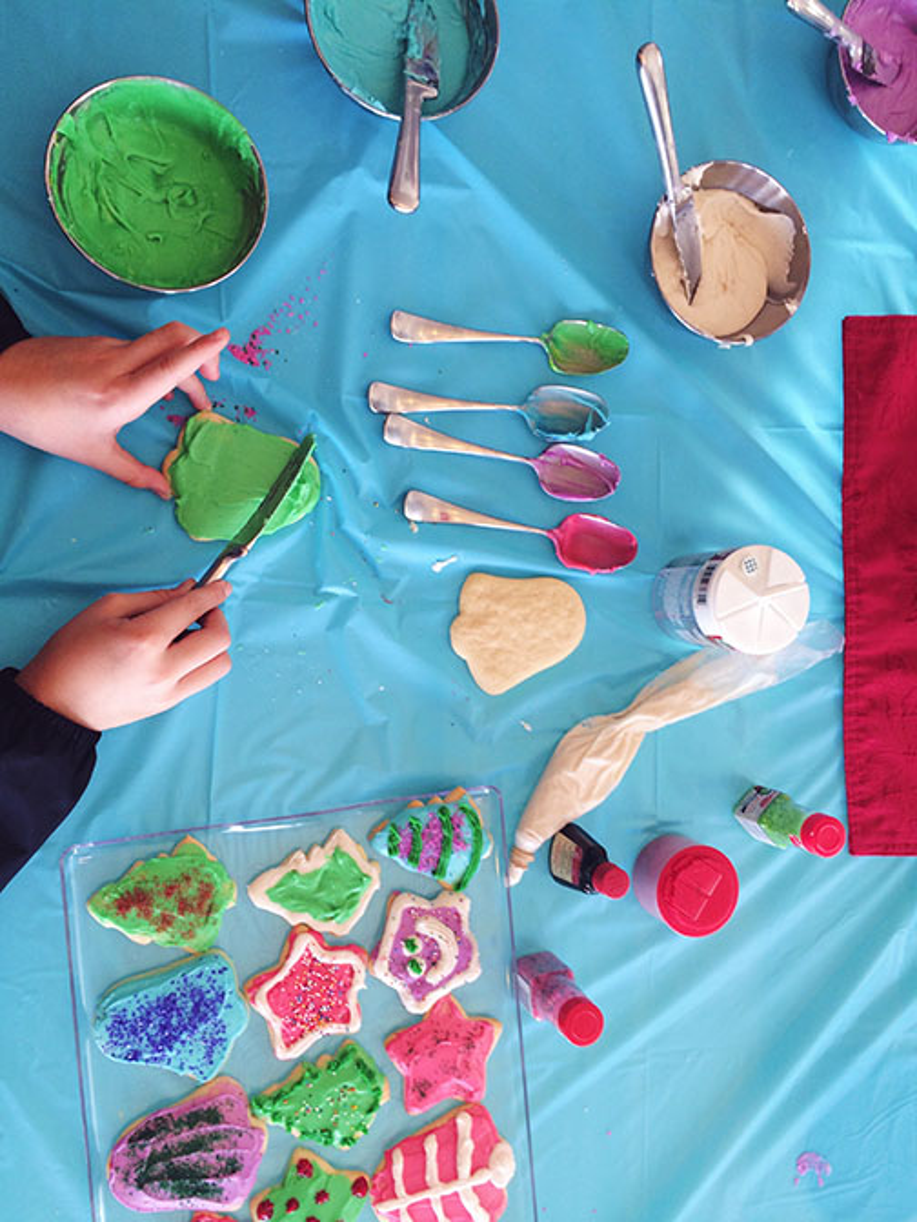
**How far into the scene is the metal spoon at column 535, row 408, counting from the camera?**
Around 750 mm.

**Tell me the distance from the camera to the spot at column 777, row 230.**
Around 775 mm.

**Checking: how far is the butter knife at column 670, row 166 from my camera right now?**
Around 720 mm.

**How far away does the spoon with green frosting at column 555, row 340 sit from the point where this was shot?**
Around 756 mm.

**From where this photo was taken, how far away is the piping bag at column 644, row 715?**
Around 765 mm.

**Does the clear baking tray at column 261, row 951 lie beyond 1600 mm of the camera? (Y/N)**
N.

**Tell me the distance from the viewpoint to the spoon with pink frosting at column 564, row 537.**
Around 757 mm.

